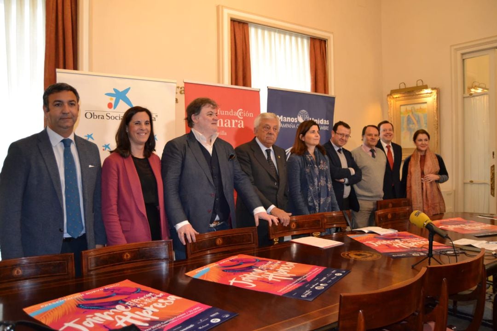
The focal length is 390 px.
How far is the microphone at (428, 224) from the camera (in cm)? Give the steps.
Edges: (409, 217), (449, 237)
True size parallel to the image plane ≈ 23.4 cm
Size in the image = √((449 − 409)² + (237 − 217)²) = 45 px
Depth = focal length × true size ÷ size in the image = 390 × 23.4 ÷ 45 = 202.8 cm
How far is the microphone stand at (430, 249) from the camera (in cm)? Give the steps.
Edges: (429, 231), (429, 265)
True size parallel to the image plane ≈ 17.1 cm
Size in the image = 265 − 231 = 34 px
Depth = focal length × true size ÷ size in the image = 390 × 17.1 ÷ 34 = 196.1 cm
